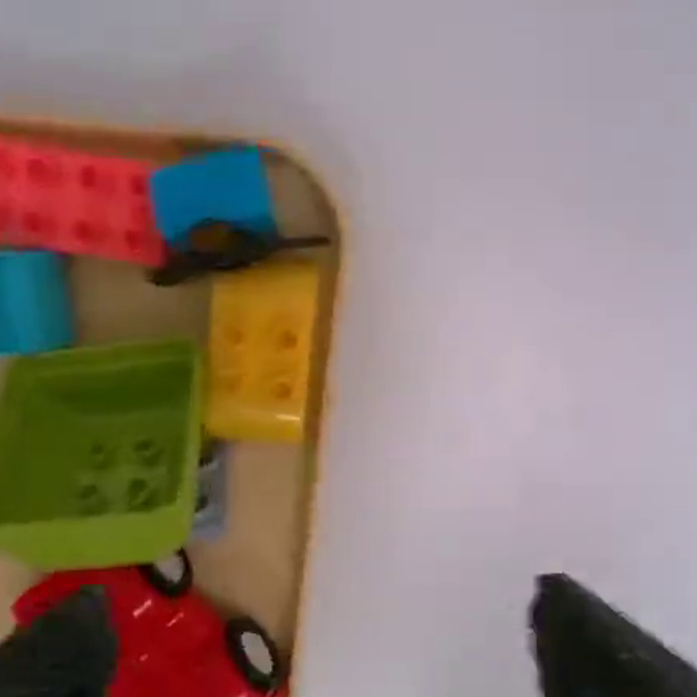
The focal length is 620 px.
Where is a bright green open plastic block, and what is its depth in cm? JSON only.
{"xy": [86, 451], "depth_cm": 19.0}
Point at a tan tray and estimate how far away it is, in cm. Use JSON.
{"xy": [305, 470], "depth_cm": 21.8}
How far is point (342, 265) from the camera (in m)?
0.20
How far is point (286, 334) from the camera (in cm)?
18.9
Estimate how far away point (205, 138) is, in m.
0.19
